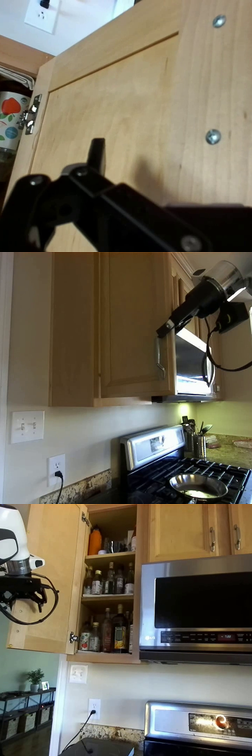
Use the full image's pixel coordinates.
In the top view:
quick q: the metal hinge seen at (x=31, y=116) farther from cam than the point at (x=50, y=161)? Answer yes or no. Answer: yes
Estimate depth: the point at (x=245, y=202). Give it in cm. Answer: Close to 11.6 cm.
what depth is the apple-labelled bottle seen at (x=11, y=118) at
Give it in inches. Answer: It's 16.8 in away.
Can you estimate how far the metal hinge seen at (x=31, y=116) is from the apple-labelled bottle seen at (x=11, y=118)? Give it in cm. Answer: roughly 7.9 cm
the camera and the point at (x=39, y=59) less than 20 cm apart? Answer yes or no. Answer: no
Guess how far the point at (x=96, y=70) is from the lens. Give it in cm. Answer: I'd estimate 27.1 cm.
